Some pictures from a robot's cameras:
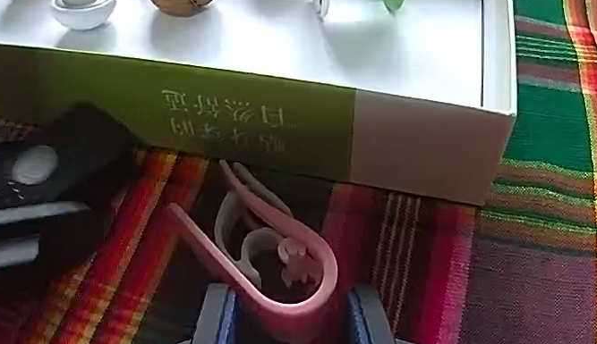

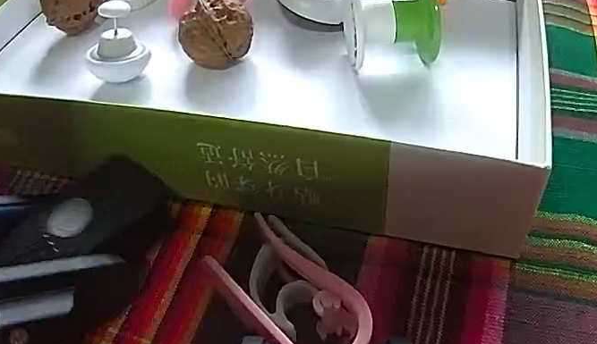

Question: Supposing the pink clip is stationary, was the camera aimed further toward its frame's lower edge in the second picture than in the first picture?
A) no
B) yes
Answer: A

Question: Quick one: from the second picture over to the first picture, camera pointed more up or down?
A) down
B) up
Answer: A

